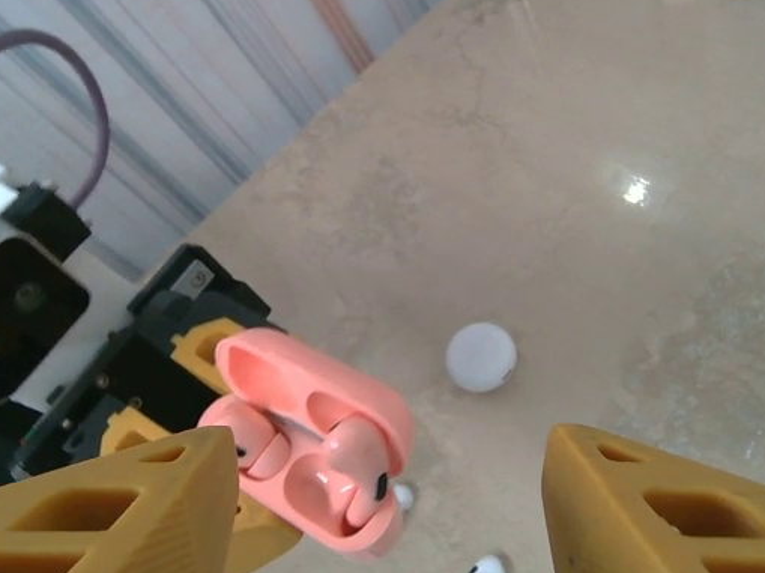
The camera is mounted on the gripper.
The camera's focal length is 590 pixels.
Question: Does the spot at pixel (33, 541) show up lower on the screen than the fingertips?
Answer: yes

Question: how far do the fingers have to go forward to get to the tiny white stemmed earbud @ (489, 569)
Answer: approximately 145 millimetres

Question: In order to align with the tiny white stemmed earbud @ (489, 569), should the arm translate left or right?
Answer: right

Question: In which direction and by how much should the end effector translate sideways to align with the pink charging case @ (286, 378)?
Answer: left: 27 millimetres

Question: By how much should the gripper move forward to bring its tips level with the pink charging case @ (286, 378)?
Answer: approximately 51 millimetres

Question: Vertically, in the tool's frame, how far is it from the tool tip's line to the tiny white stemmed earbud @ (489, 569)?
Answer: down: 244 millimetres

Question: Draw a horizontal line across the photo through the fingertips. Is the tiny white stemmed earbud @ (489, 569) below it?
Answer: yes

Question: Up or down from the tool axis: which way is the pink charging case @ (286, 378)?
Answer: down

